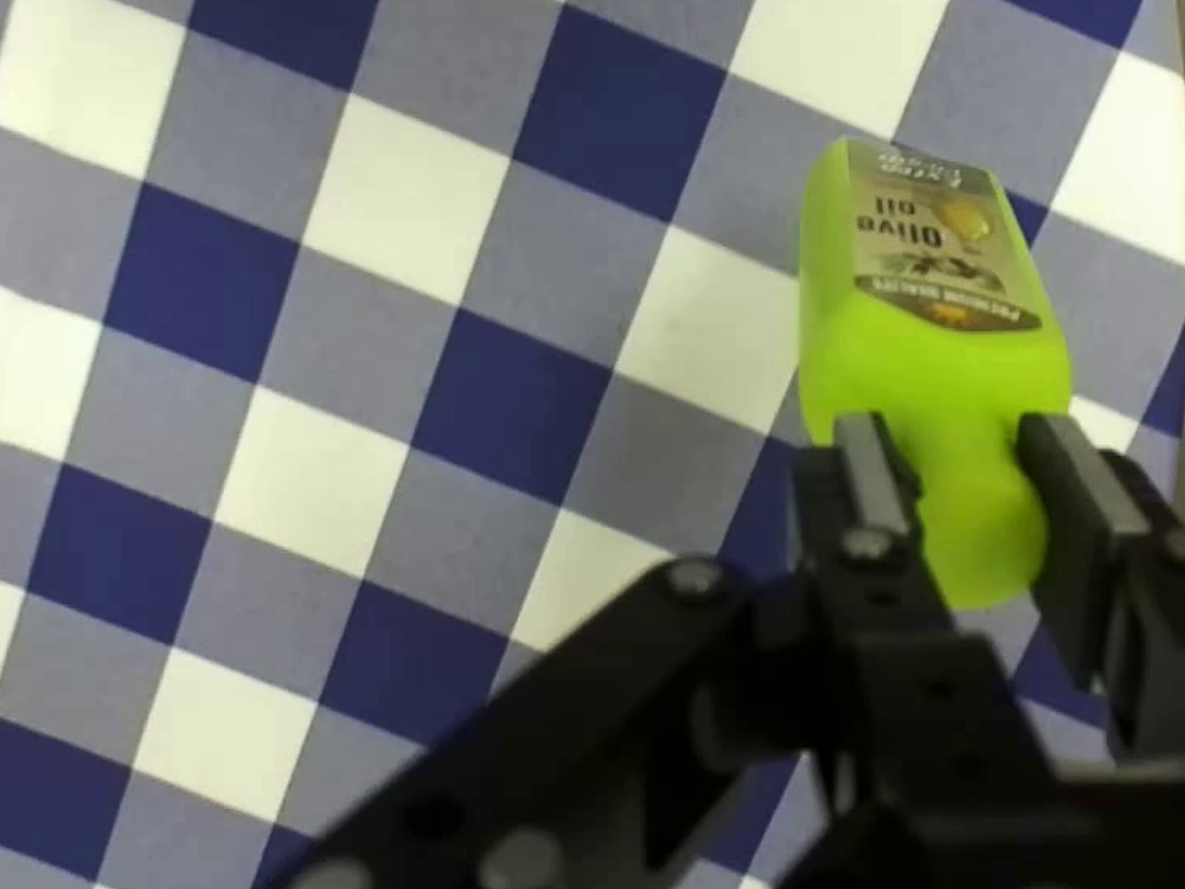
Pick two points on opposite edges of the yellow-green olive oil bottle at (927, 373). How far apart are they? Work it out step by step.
Actual size ≈ 4.0 cm
Edges: (797, 369), (1070, 379)
Size in the image = √((1070 - 797)² + (379 - 369)²) = 273 px
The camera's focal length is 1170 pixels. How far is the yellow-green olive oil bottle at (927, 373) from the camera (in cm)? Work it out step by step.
Distance = focal length × actual size / size in the image = 1170 × 4.0 / 273 = 17.1 cm
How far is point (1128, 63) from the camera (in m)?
0.281
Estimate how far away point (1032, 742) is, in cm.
9.1
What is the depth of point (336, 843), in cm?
8.6
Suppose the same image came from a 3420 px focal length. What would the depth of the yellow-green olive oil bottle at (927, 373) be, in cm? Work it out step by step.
Distance = focal length × actual size / size in the image = 3420 × 4.0 / 273 = 50.1 cm
